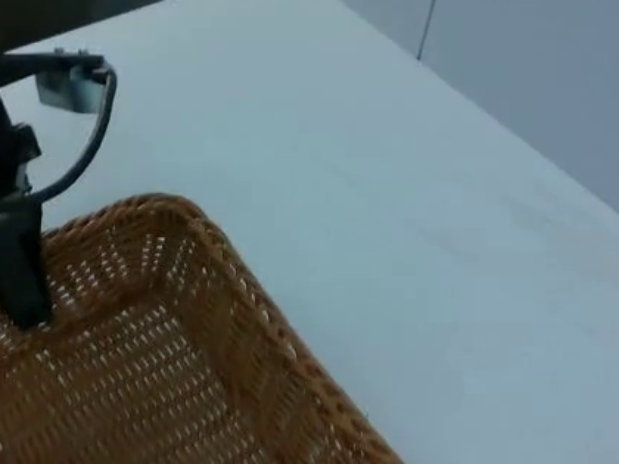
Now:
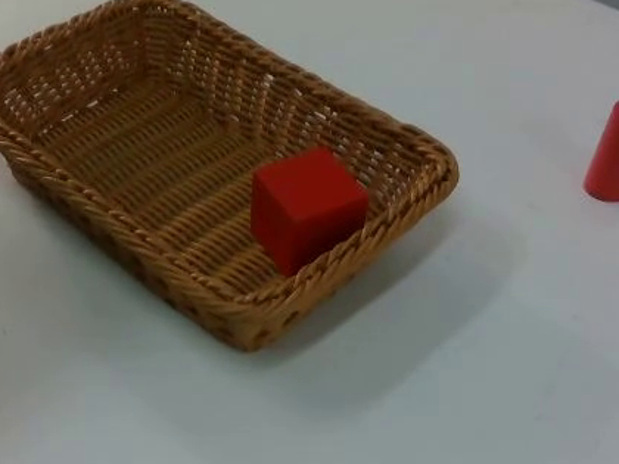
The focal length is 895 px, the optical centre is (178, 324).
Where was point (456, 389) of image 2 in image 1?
out of view
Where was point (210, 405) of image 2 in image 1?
out of view
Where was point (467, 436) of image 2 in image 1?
out of view
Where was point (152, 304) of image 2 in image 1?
out of view
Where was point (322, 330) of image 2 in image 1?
out of view
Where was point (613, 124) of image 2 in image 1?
out of view
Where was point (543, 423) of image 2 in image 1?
out of view
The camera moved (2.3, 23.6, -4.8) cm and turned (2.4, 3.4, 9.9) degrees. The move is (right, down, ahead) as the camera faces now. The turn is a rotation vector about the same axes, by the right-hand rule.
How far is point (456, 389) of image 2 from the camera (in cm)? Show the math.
Match in image 1: out of view, so can't triangulate
Estimated depth ≈ 48.1 cm
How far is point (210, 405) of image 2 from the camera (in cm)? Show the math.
Match in image 1: out of view, so can't triangulate
Estimated depth ≈ 47.9 cm
